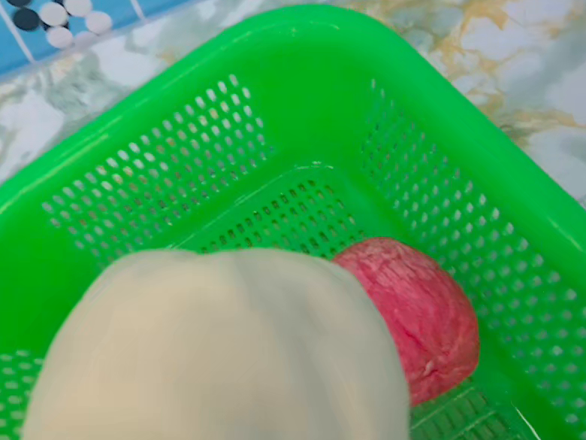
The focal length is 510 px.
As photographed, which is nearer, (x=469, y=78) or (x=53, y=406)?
(x=53, y=406)

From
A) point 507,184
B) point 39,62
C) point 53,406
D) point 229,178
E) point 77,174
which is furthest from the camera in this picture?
point 39,62

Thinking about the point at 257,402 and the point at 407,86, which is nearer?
the point at 257,402

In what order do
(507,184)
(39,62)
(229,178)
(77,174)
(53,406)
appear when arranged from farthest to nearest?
(39,62) → (229,178) → (77,174) → (507,184) → (53,406)

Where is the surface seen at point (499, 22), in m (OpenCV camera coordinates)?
(0.134, -0.126, 0.367)

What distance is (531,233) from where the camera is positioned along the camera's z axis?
0.21 meters

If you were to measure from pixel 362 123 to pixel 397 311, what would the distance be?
0.10 metres

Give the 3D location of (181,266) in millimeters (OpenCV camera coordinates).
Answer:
(-17, 6, 75)

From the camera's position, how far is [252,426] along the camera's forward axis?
66 millimetres

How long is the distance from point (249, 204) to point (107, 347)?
26.4 cm

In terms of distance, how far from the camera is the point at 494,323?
10.52 inches

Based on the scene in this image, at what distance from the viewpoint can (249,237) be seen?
32.1cm

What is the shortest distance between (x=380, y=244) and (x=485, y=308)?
60 mm

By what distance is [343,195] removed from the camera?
1.054 ft

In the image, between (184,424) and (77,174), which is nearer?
(184,424)

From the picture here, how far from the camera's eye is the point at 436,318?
22.6 centimetres

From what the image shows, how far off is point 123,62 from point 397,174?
9.85 inches

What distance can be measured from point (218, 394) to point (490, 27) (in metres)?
0.36

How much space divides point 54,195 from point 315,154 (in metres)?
0.16

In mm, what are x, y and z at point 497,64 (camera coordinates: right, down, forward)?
(127, -95, 354)

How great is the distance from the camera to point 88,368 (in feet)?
0.21

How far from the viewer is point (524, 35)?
360mm

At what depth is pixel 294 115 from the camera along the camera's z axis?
305 millimetres
